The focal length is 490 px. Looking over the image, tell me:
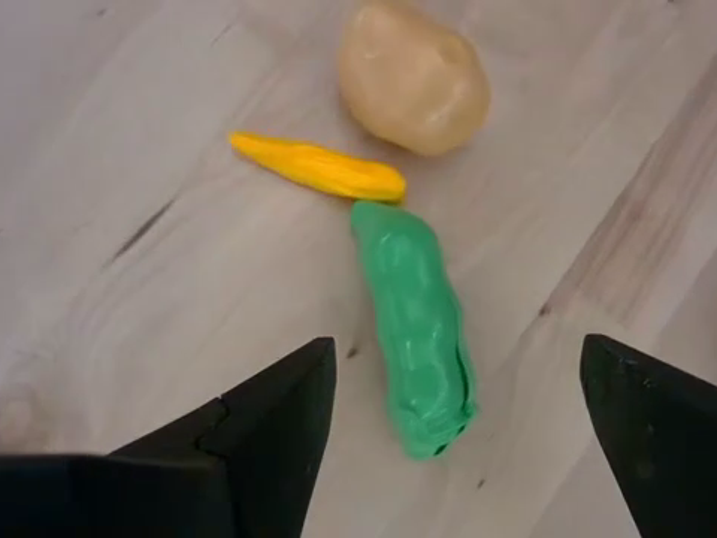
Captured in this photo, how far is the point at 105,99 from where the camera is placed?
18.4 cm

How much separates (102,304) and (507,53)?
0.591ft

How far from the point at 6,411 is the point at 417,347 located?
0.144m

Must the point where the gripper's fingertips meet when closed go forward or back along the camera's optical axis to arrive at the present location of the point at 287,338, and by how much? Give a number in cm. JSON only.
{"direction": "forward", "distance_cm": 7.3}

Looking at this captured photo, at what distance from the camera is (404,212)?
0.168 meters

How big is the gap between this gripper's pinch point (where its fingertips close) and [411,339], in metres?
0.048

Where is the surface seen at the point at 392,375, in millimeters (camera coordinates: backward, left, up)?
(-163, -12, -36)

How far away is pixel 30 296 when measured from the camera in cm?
17.9

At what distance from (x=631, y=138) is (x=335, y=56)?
0.407 ft

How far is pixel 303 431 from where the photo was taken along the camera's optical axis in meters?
0.094

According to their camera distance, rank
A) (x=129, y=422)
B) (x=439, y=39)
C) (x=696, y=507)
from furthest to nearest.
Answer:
(x=129, y=422), (x=439, y=39), (x=696, y=507)

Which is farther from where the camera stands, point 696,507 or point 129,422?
point 129,422

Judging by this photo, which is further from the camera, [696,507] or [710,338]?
[710,338]

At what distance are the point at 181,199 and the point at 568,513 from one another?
19.0cm

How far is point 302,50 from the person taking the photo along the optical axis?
0.187 m

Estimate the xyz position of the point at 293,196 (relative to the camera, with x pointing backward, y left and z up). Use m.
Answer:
(-0.184, 0.024, 0.027)

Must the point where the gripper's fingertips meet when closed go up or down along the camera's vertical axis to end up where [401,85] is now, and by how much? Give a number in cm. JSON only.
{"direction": "up", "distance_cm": 7.9}

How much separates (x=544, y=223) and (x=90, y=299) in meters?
0.171

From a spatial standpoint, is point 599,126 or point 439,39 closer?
point 439,39

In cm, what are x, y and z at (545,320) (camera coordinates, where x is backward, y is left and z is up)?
(-18.5, -7.4, -2.0)

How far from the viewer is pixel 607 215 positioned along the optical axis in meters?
0.187

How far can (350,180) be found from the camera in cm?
17.2

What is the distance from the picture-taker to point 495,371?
0.600ft

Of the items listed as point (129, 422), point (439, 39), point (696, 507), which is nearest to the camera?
point (696, 507)

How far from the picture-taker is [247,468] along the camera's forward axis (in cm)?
7.6

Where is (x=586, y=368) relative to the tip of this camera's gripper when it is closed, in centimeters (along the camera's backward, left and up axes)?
(0.9, -2.8, -0.1)

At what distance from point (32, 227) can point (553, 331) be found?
0.195 metres
